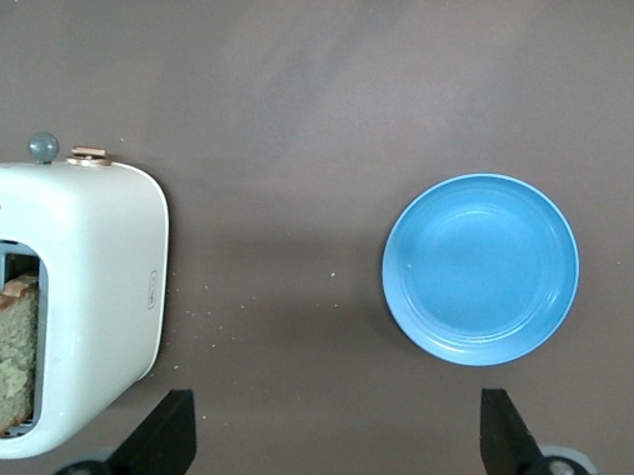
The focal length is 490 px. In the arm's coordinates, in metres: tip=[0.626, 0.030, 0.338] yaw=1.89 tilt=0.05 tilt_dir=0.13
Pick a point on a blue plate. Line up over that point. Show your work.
Blue plate: at (480, 266)
Going straight down, the gripper lands at: (363, 230)
Gap right in the image: about 0.122 m
Gap up in the image: about -0.040 m
Image right, in the arm's axes = (cos(yaw), sin(yaw)) = (cos(1.89), sin(1.89)) = (-0.314, 0.949)
Image up, in the arm's axes = (-sin(yaw), cos(yaw)) = (-0.949, -0.314)
Move = gap right * image right + gap up * image up = 0.122 * (-0.314, 0.949) + (-0.040) * (-0.949, -0.314) = (0.000, 0.128) m
New position = tip + move = (0.626, 0.030) + (0.000, 0.128) = (0.626, 0.158) m
Length of the move = sqrt(0.000^2 + 0.128^2) = 0.128 m
Lined up before moving (within 0.02 m)? 0.128 >= 0.02, so no
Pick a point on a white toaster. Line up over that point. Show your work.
White toaster: at (91, 285)
Going straight down, the gripper lands at: (363, 230)
Gap right in the image: about -0.203 m
Gap up in the image: about -0.013 m
Image right, in the arm's axes = (cos(yaw), sin(yaw)) = (cos(1.89), sin(1.89)) = (-0.314, 0.949)
Image up, in the arm's axes = (-sin(yaw), cos(yaw)) = (-0.949, -0.314)
Move = gap right * image right + gap up * image up = -0.203 * (-0.314, 0.949) + (-0.013) * (-0.949, -0.314) = (0.076, -0.189) m
New position = tip + move = (0.626, 0.030) + (0.076, -0.189) = (0.702, -0.159) m
Length of the move = sqrt(0.076^2 + (-0.189)^2) = 0.204 m
Lined up before moving (within 0.02 m)? 0.204 >= 0.02, so no
